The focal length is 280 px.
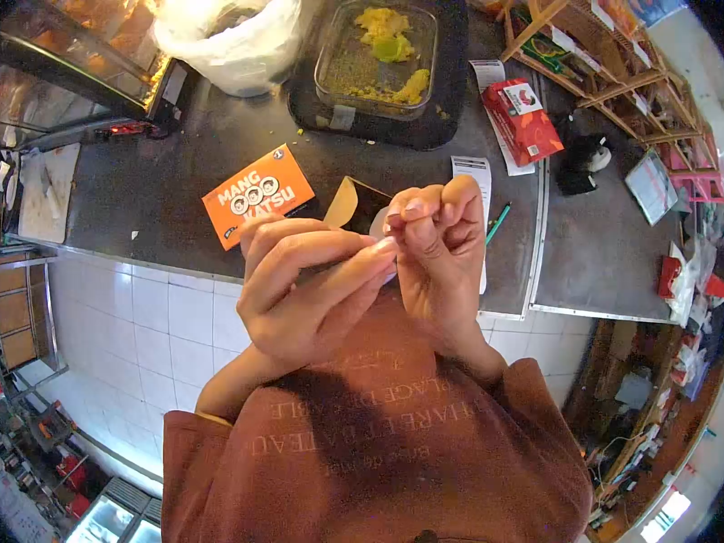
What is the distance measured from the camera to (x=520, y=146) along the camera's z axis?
0.437 metres

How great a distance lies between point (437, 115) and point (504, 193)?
0.203 m

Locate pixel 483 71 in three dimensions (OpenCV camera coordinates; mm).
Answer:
(265, -424, 438)

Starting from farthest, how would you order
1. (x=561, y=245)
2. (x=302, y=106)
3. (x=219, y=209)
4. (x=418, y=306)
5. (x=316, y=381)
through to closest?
(x=561, y=245), (x=302, y=106), (x=219, y=209), (x=316, y=381), (x=418, y=306)

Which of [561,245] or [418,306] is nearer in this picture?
[418,306]

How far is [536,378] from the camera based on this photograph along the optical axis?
0.257 metres

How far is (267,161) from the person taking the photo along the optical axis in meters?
0.411

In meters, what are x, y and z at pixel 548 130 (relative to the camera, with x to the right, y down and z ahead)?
(0.383, -0.285, 0.420)

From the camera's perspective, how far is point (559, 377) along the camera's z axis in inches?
54.06

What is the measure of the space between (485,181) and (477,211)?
0.363 metres

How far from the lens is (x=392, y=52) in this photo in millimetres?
423

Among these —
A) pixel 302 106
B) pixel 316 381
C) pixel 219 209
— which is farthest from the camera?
pixel 302 106

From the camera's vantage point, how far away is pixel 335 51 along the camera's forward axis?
428 millimetres

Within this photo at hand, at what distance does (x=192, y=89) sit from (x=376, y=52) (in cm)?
37.6

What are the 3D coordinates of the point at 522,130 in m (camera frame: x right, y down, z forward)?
(0.313, -0.271, 0.423)

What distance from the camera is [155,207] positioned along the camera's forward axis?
0.434 m

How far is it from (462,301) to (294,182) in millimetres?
339

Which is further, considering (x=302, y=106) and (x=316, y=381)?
(x=302, y=106)

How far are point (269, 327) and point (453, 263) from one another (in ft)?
0.354

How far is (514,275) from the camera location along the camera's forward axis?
516 millimetres

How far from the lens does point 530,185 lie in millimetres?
498

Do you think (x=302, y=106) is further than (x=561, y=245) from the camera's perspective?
No

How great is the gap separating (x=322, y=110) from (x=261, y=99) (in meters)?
0.129
